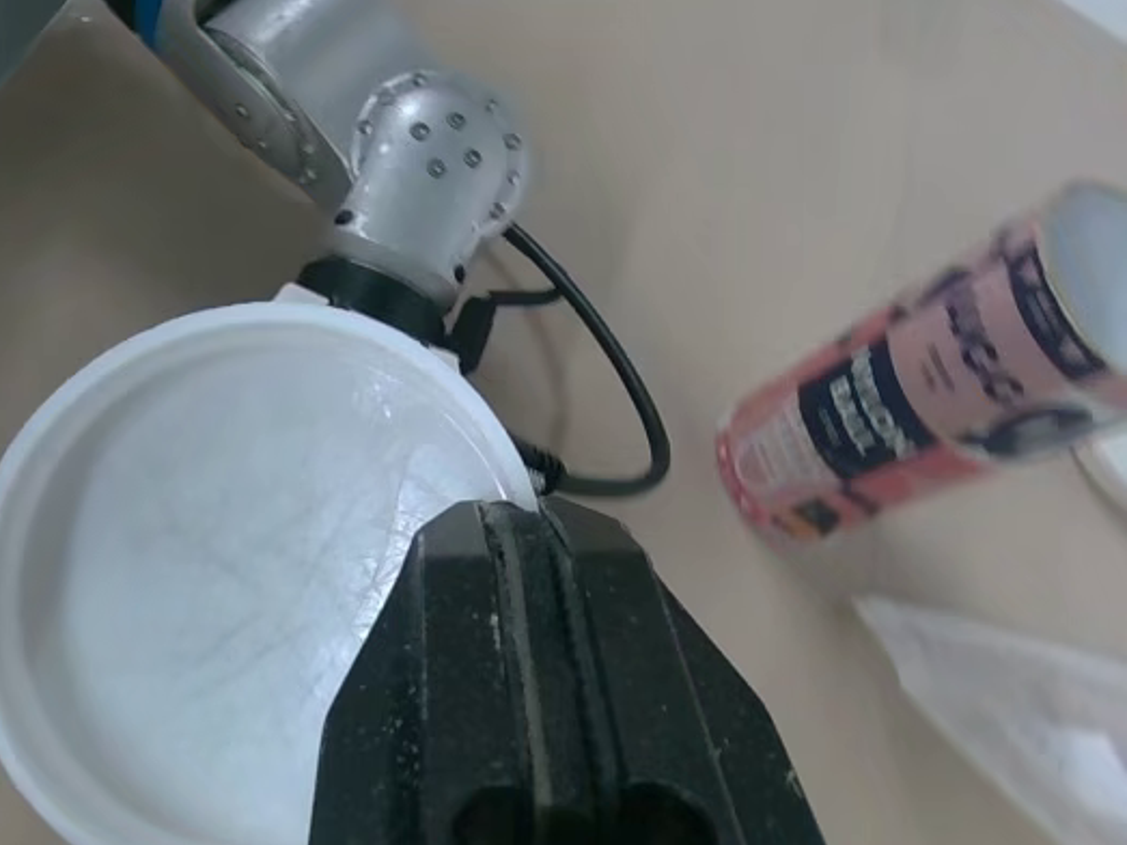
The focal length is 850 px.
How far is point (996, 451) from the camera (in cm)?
25.0
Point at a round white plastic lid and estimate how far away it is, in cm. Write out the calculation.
Position in the image: (201, 518)
Edges: (61, 832), (365, 319)
Size in the image = √((365 − 61)² + (832 − 319)²) = 596 px
Physical size ≈ 6.9 cm
Depth = focal length × physical size ÷ size in the image = 850 × 6.9 ÷ 596 = 9.8 cm
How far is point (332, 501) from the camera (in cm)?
11.0
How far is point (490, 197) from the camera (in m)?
0.25
